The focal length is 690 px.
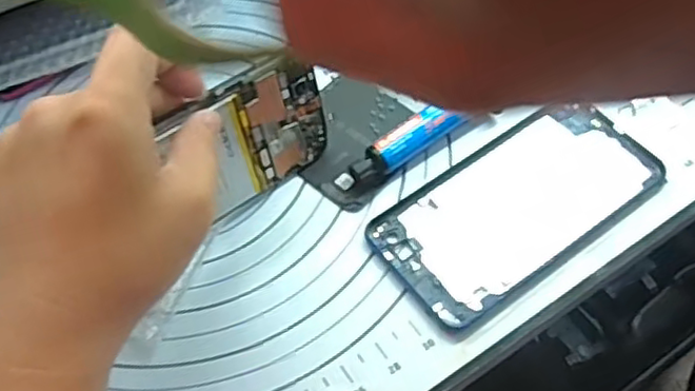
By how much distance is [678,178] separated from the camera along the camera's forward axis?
372mm

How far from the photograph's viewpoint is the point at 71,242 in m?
0.242

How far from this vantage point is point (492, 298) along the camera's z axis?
0.339 metres

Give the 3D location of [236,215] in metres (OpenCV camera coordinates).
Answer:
(-0.059, 0.011, 0.367)

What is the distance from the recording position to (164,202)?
0.256 meters

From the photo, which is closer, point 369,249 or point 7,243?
point 7,243

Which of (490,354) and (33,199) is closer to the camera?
(33,199)

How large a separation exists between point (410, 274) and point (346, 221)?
0.151ft

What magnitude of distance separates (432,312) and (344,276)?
4.8 centimetres

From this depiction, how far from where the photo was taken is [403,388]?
319mm

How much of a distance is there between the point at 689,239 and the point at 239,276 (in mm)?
608

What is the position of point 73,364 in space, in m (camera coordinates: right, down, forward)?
(-0.095, 0.058, 0.237)

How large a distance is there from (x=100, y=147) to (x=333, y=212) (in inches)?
5.98

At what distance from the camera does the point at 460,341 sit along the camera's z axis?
1.082 feet

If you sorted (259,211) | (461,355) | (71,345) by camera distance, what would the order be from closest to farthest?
1. (71,345)
2. (461,355)
3. (259,211)

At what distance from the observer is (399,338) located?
1.088 ft

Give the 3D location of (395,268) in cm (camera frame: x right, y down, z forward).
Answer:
(2.4, 3.6, 34.9)

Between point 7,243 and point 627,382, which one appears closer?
point 7,243

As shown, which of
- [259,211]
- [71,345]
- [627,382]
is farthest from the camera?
[627,382]

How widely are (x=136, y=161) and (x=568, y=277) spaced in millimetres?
213

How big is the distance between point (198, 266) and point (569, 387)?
1.804 feet

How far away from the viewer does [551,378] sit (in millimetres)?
768

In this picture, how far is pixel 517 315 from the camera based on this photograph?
33.5 cm
